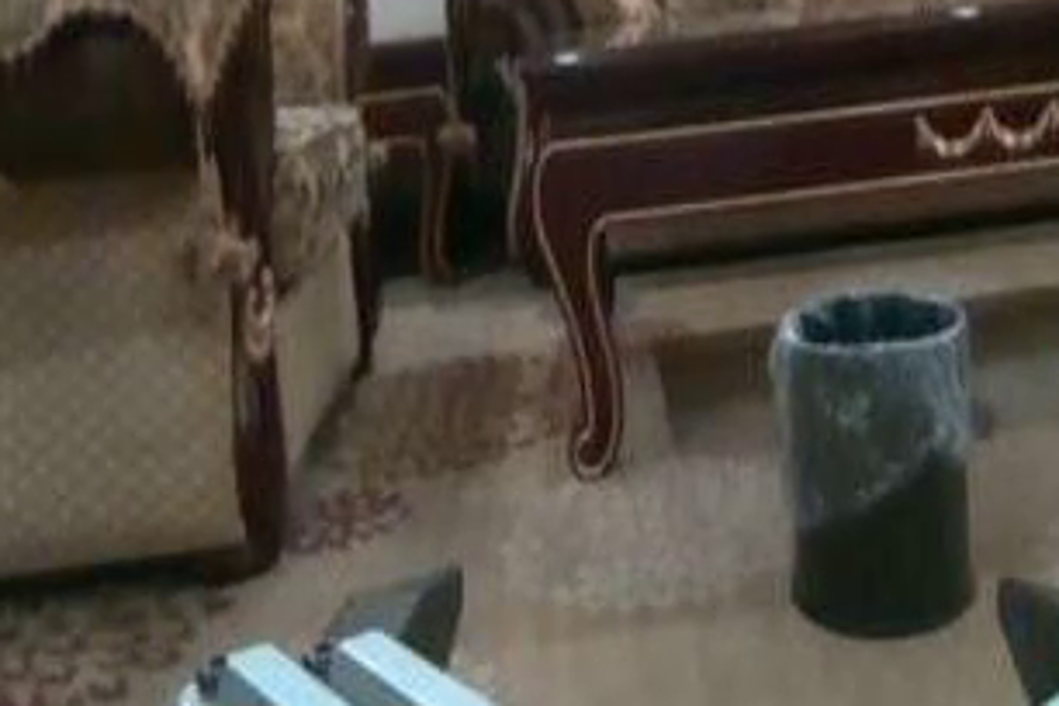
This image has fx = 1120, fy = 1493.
The span of the trash bin from edge to edge is 0.7 feet.
The image puts the trash bin at a depth of 4.1 feet.
